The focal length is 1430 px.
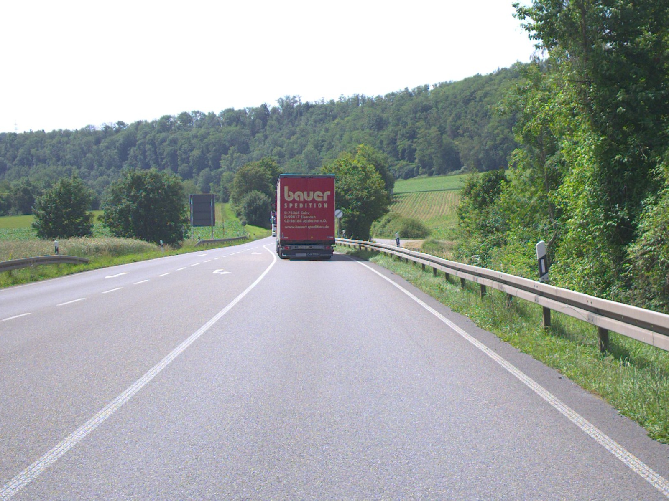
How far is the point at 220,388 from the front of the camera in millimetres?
13608

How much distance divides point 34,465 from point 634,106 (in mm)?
22985

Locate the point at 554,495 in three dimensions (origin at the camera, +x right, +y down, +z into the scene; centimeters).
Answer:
(125, 139, 814)

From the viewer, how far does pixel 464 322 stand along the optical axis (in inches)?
911

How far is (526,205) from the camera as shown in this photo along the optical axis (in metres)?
49.9

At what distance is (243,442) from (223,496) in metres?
2.02

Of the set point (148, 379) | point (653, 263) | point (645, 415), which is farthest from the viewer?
point (653, 263)

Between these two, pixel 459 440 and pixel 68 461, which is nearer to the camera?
pixel 68 461

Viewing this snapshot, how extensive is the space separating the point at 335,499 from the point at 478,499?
2.62ft

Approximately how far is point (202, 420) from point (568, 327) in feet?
30.3

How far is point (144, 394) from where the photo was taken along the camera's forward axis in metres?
13.1

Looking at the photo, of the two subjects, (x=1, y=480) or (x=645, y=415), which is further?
(x=645, y=415)

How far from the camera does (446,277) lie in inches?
1527

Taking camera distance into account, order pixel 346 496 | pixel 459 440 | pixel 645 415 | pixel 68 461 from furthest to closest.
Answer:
1. pixel 645 415
2. pixel 459 440
3. pixel 68 461
4. pixel 346 496

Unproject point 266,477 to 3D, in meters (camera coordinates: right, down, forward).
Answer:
(-0.42, 1.39, 8.83)

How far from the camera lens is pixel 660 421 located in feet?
35.6

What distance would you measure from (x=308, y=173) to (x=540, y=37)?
112 feet

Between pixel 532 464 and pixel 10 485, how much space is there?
130 inches

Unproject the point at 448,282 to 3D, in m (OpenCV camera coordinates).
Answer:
(2.82, 0.79, 35.30)

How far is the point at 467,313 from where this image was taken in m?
25.6

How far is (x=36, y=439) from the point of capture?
10.3 metres

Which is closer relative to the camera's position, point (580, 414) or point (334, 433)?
point (334, 433)

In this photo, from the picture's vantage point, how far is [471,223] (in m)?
63.2
